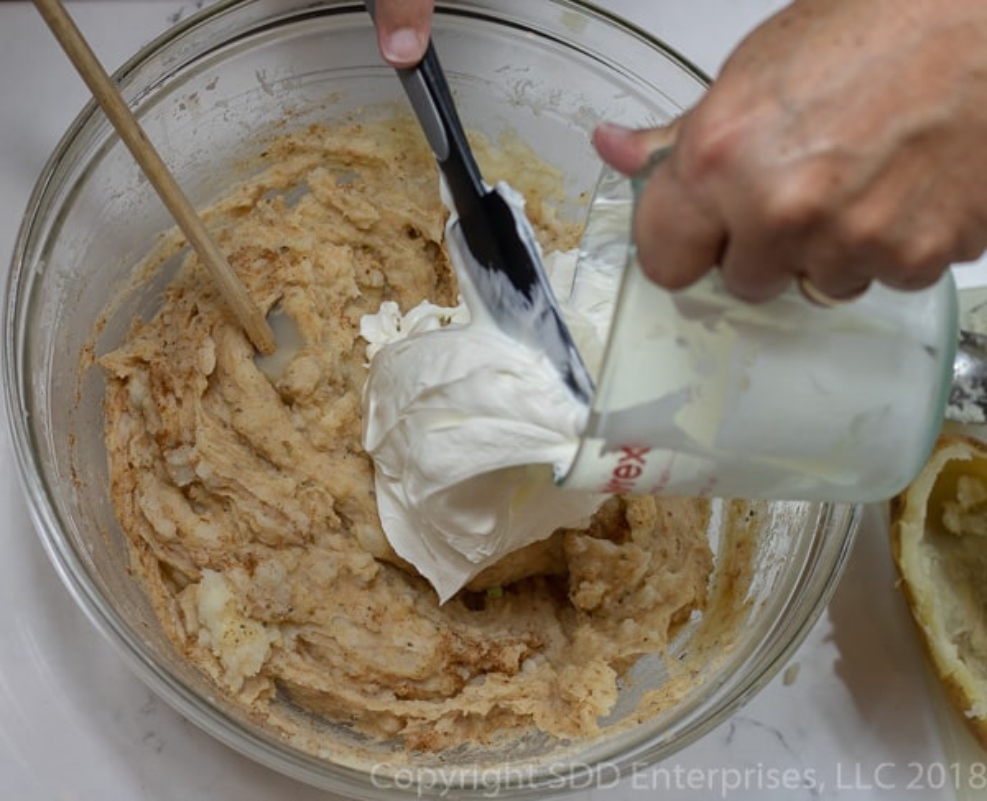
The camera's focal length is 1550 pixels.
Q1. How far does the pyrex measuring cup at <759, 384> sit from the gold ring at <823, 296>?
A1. Looks like 1.2 inches.

